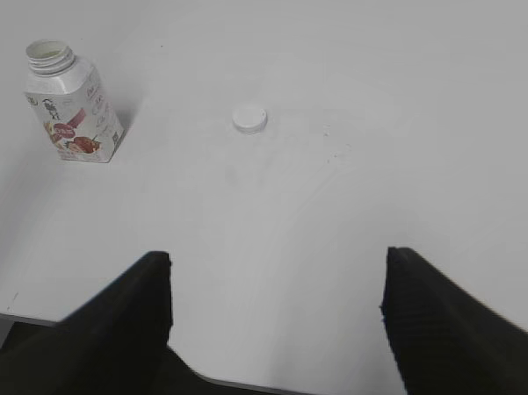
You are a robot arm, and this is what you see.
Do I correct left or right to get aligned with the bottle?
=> left
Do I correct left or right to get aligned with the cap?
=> left
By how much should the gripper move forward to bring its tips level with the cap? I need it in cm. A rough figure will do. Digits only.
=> 38
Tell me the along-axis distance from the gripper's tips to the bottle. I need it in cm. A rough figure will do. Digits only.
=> 30
